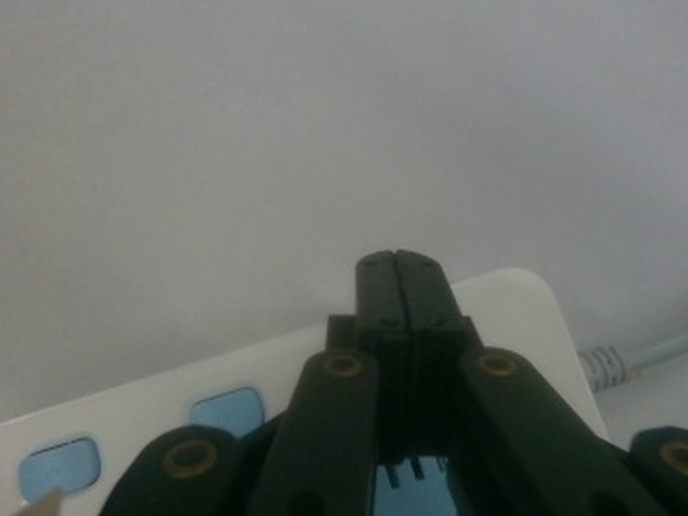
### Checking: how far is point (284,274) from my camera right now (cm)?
About 15.6 cm

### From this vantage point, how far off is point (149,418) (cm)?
About 11.8 cm

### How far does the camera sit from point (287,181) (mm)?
About 162 mm

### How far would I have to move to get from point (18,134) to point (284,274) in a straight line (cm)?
About 10.6 cm

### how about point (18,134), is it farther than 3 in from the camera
Yep

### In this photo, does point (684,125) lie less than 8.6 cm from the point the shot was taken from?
Nope

